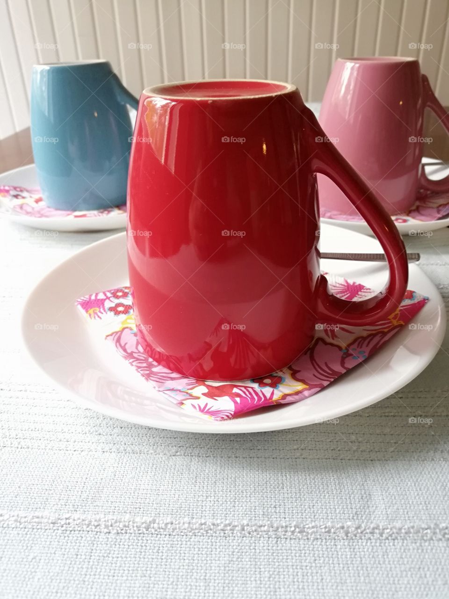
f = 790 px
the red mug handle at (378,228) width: 3.8 cm
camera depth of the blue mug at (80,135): 52.4 cm
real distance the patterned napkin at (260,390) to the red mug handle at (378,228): 8.6 cm
